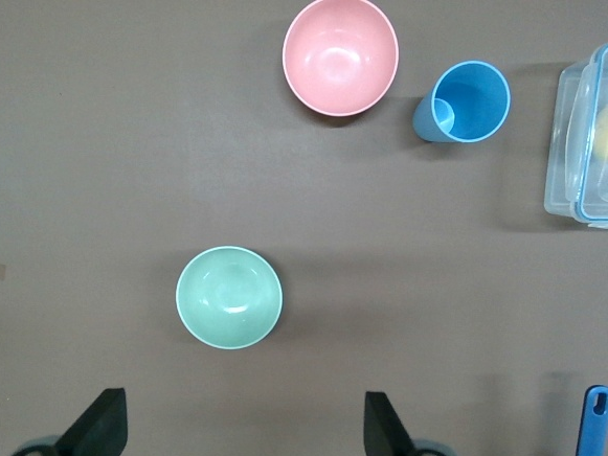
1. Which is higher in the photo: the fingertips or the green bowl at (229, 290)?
In the photo, the green bowl at (229, 290) appears higher than the fingertips.
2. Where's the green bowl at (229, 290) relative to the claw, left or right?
My answer: left.
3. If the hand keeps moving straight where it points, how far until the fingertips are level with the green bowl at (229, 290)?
Something like 0.394 m.
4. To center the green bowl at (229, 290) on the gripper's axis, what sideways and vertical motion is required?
You'd move 0.049 m to the left and 0.038 m down.
